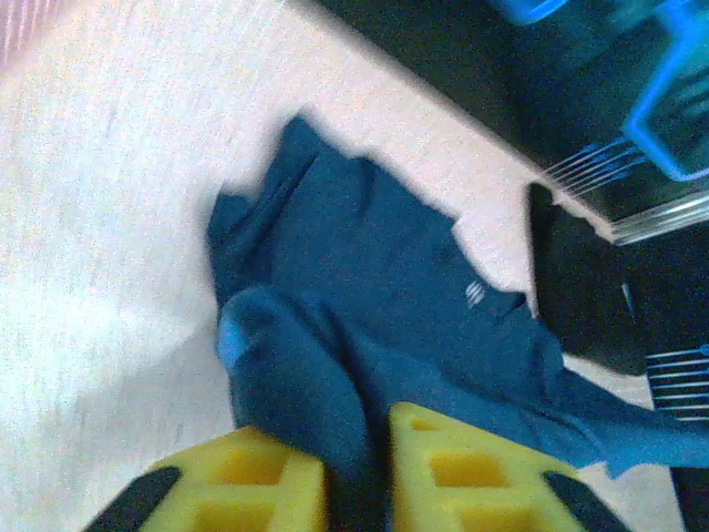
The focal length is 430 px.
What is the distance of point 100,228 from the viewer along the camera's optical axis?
0.917 feet

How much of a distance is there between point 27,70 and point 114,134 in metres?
0.062

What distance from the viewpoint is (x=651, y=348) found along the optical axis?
79.9 cm

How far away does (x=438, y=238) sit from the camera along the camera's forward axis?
47.4 centimetres

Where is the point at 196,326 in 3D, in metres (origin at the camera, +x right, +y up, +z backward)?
(-0.110, -0.042, -0.299)

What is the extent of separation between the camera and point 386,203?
0.439 metres

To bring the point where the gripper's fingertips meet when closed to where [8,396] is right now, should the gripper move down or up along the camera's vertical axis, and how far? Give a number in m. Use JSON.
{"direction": "down", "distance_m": 0.035}

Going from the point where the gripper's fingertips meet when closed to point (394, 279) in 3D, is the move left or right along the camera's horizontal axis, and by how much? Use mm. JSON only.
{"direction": "right", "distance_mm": 38}

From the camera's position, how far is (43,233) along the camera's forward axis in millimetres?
259

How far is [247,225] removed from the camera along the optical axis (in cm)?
33.3

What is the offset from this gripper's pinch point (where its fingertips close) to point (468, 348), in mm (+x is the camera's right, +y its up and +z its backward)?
(117, -53, -357)

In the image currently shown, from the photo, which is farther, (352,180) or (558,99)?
(558,99)

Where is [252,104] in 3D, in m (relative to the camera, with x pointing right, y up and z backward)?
(-0.093, 0.146, -0.391)

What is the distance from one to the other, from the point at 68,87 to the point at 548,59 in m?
0.519

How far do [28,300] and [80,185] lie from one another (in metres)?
0.081

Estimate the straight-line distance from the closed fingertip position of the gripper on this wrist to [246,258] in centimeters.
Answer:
24.9

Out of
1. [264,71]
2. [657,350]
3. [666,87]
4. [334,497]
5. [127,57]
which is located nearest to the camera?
[334,497]

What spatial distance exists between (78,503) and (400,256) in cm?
31.3

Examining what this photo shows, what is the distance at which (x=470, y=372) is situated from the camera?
438 millimetres

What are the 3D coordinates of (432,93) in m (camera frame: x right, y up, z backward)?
(0.107, 0.234, -0.587)

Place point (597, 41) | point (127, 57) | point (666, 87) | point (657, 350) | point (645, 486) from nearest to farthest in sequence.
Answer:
point (127, 57) → point (597, 41) → point (666, 87) → point (645, 486) → point (657, 350)

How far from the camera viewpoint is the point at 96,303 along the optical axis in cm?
26.5

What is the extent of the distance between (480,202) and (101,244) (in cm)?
46.1

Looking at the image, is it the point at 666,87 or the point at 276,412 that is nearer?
the point at 276,412

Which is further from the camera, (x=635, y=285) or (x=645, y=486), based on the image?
(x=635, y=285)

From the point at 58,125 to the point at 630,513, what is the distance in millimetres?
773

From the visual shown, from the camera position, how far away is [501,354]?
479mm
